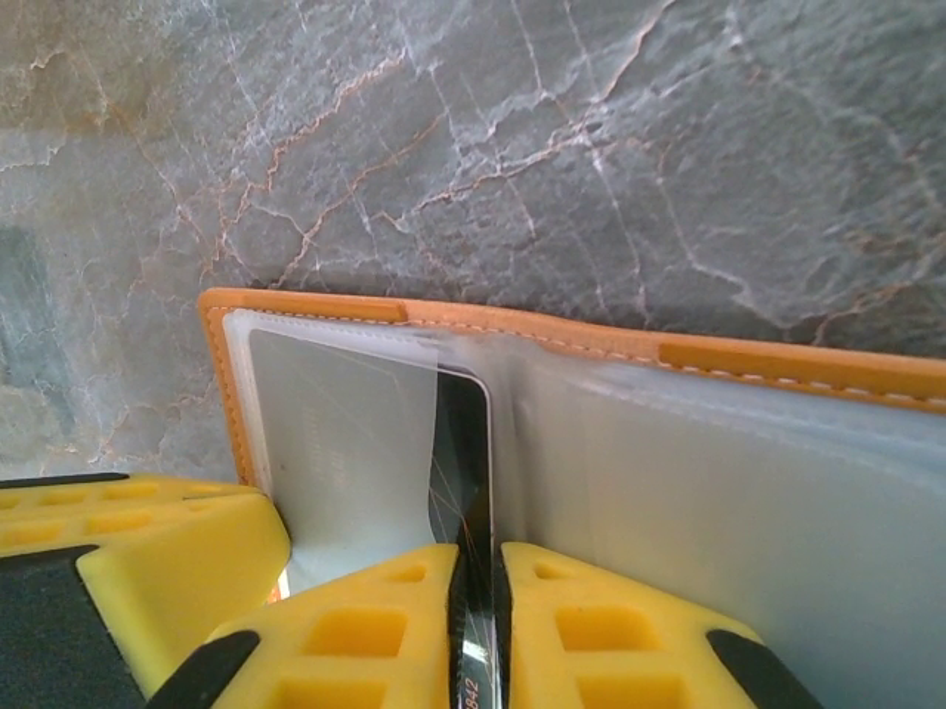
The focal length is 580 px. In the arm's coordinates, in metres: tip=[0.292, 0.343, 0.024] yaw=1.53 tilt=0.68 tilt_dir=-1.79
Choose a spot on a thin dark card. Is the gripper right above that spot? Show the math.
Thin dark card: pixel (467, 473)
Going straight down, the gripper lands at: (481, 566)
Offset right in the picture ≈ -0.003 m
Offset up in the picture ≈ 0.017 m
Picture right, in the arm's axes = (cos(yaw), sin(yaw)) = (cos(1.53), sin(1.53)) = (0.041, 0.999)
Picture up, in the arm's axes = (-sin(yaw), cos(yaw)) = (-0.999, 0.041)
Move = offset right × picture right + offset up × picture up = -0.003 × (0.041, 0.999) + 0.017 × (-0.999, 0.041) = (-0.017, -0.002) m
New position = tip + move = (0.292, 0.343) + (-0.017, -0.002) = (0.275, 0.341) m
Distance to move = √((-0.017)² + (-0.002)²) = 0.017 m
Lined up (within 0.02 m)? 0.017 < 0.02, so yes
